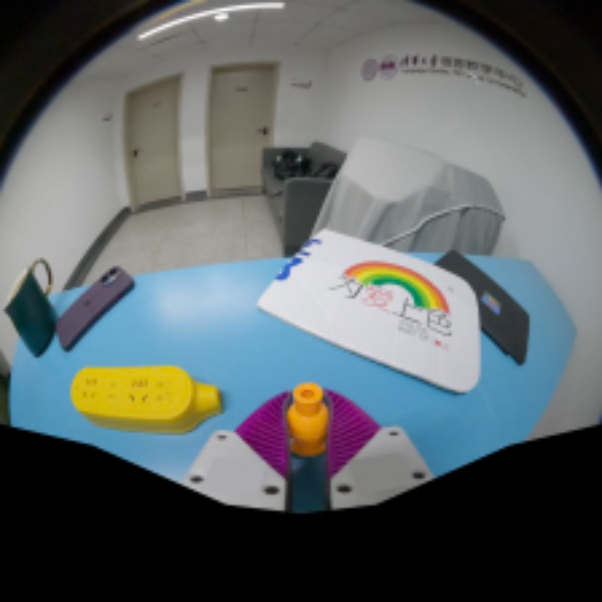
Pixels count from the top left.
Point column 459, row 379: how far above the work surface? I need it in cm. about 1.5 centimeters
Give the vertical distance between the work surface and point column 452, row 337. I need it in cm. about 1.8 centimeters
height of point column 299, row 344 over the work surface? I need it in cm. about 0.0 centimeters
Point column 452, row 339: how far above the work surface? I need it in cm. about 1.7 centimeters
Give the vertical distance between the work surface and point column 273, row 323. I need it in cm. about 0.0 centimeters
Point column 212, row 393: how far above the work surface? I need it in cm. about 2.5 centimeters
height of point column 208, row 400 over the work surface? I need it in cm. about 2.4 centimeters
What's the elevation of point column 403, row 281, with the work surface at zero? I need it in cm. about 1.5 centimeters
